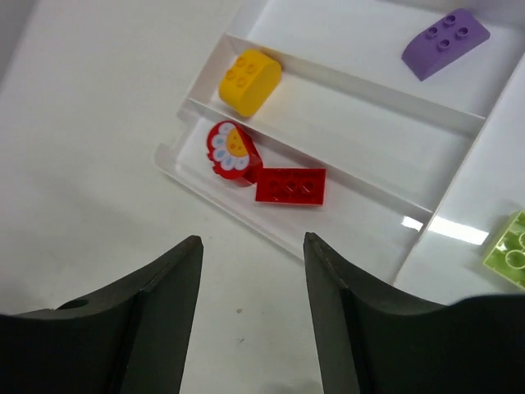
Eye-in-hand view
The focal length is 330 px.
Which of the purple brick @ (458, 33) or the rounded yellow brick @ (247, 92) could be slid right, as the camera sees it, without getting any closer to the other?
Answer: the purple brick
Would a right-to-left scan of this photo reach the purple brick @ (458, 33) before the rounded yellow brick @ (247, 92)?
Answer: yes
